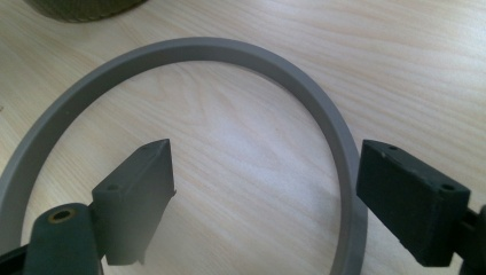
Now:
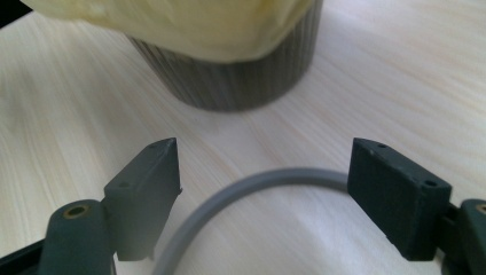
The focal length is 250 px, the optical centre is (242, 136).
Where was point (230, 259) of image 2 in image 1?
[101, 140]
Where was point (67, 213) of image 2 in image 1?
on the gripper
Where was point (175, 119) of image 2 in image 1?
[46, 37]
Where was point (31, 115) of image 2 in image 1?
out of view
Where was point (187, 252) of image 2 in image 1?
[58, 146]
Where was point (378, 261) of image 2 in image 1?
[238, 106]
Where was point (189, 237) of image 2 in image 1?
[61, 133]
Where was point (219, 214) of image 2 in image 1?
[90, 106]
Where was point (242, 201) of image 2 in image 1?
[113, 90]
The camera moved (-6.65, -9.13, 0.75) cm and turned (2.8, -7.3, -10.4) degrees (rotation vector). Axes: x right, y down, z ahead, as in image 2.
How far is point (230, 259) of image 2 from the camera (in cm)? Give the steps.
Match in image 1: (101, 140)
Lens distortion: small
Corrected for the turn = (101, 140) rotated by (-2.8, 7.3, 10.4) degrees = (141, 130)
Disparity in y = 130 - 259 = -129 px
Pixels from centre = 130 - 136 = -6 px
Depth = (focal length * move down - pixels from centre * move ahead) / disparity = (250 * (-9.13) - (-6) * 0.75) / (-129) = (-2282.5 - (-4.5)) / (-129) = -2278 / (-129) = 17.7 cm
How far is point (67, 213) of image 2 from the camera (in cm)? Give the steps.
Match in image 1: it moves with the camera, so can't triangulate
Depth ≈ 6.2 cm
